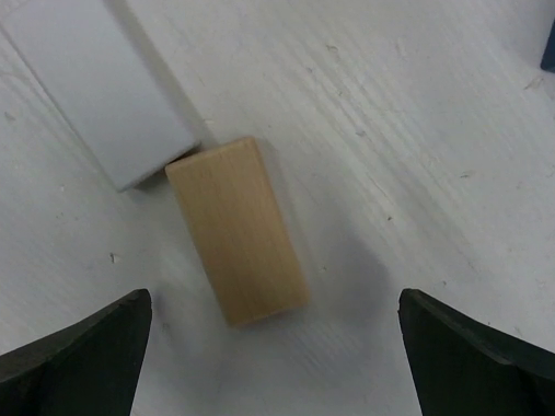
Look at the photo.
Q: can you tell me if the small brown notched wooden block at <224, 196> is down or up from the white block at <69, 35> in the picture?
A: down
Q: Horizontal direction for moving the white block at <69, 35> to the small brown notched wooden block at <224, 196>? (left/right)
A: right
Q: Can you tell me if the small brown notched wooden block at <224, 196> is narrow enough for a gripper that opens to 6 cm?
A: Yes
